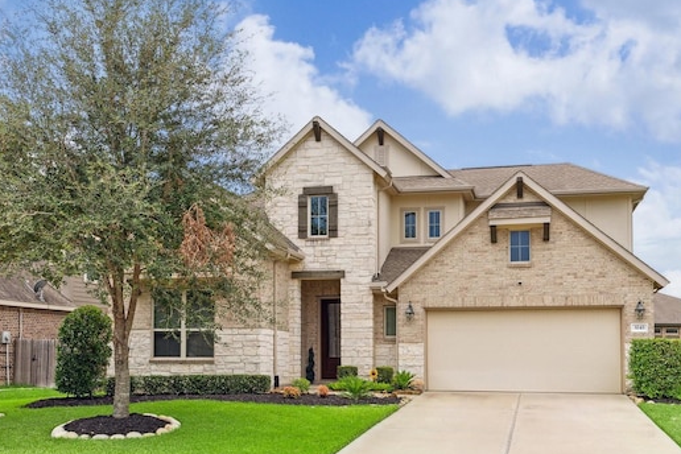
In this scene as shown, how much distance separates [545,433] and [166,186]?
7.53 m

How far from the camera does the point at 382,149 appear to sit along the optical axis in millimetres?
24859

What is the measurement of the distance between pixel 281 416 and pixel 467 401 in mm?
4867

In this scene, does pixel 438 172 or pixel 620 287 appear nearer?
pixel 620 287

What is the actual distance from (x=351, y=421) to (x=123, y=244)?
5.08 m

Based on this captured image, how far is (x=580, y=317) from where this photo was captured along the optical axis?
19559mm

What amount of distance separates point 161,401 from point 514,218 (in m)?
9.25

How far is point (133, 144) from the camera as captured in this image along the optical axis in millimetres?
13138

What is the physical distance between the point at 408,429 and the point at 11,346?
19.3 meters

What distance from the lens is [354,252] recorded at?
21.9m

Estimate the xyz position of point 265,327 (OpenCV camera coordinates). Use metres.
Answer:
(-1.85, 2.52, 19.97)

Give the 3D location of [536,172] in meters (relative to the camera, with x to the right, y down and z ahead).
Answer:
(6.37, -1.78, 25.82)

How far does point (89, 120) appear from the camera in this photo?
13.1 m

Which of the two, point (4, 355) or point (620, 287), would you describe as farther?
point (4, 355)

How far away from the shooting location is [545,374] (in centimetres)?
1965

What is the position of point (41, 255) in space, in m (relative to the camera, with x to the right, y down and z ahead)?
(-4.58, 0.44, 12.38)

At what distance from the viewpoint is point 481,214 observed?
20.0 metres

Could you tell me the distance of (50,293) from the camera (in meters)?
32.1

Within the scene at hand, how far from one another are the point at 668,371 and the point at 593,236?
364 cm

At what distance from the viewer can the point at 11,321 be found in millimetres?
28514

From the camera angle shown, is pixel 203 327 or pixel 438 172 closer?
pixel 203 327

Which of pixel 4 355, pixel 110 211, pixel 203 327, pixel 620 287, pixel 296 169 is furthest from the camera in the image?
pixel 4 355

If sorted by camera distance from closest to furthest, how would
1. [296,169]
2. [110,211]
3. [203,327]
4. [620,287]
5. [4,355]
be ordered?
[110,211] → [203,327] → [620,287] → [296,169] → [4,355]
